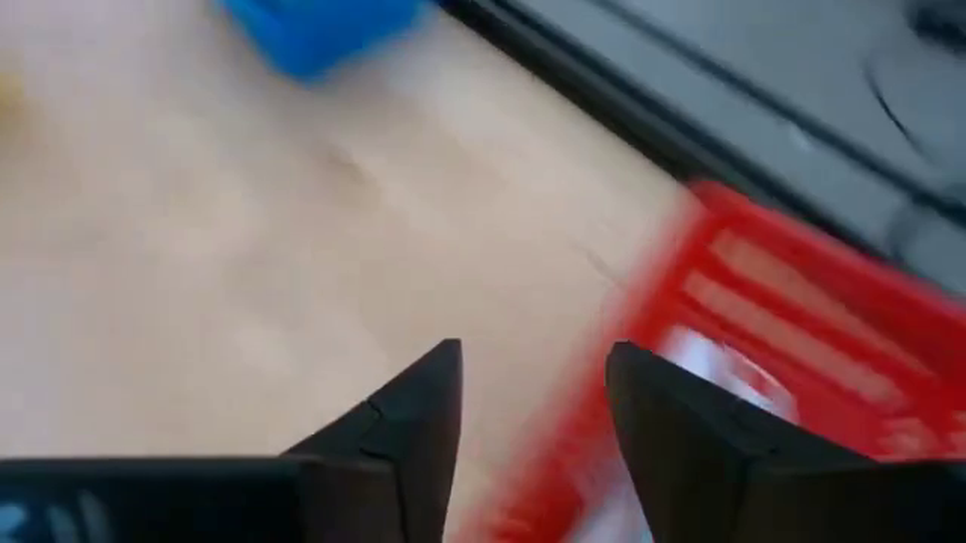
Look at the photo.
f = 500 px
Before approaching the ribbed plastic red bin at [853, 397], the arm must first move 0.125 m right and 0.050 m down.
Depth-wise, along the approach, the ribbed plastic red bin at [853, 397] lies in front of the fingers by 0.059 m.
